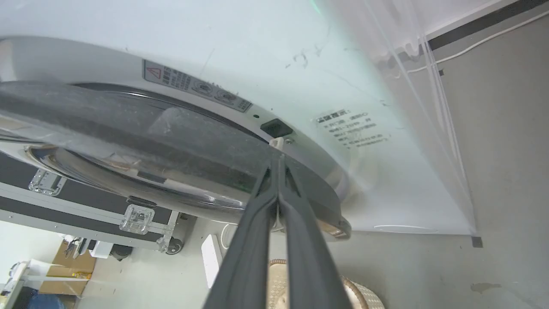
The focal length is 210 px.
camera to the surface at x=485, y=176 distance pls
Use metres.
0.431

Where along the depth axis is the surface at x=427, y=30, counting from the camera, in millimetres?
606

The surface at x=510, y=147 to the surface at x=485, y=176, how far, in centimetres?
7.9

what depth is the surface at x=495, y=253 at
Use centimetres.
37.4

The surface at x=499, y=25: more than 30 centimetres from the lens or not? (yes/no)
Yes

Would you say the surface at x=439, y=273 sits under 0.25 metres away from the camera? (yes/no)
No

